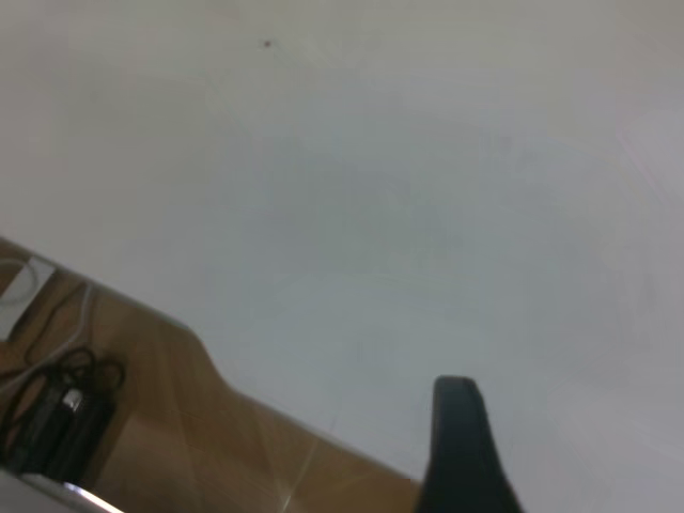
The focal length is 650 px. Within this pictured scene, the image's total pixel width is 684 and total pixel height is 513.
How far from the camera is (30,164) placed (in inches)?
19.56

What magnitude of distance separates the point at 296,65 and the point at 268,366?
0.25 m

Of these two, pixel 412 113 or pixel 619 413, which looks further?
pixel 412 113

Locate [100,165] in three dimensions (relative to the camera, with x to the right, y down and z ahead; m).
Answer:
(-0.178, -0.073, 0.495)

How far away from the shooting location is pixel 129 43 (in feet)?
1.78

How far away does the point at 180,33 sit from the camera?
1.793 feet

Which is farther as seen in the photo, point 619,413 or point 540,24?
point 540,24

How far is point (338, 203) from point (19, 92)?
27.5 cm

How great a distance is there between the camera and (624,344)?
0.43 m

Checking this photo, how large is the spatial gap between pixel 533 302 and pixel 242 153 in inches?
9.44

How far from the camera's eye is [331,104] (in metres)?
0.51

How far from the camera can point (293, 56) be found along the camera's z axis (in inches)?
21.03

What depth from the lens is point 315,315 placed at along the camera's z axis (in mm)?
440

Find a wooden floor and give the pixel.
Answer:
[183, 428]

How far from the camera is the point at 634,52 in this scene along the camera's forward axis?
525mm

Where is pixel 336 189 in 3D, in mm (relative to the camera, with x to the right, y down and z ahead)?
(0, -54, 481)

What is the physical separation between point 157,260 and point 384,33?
26.3 centimetres
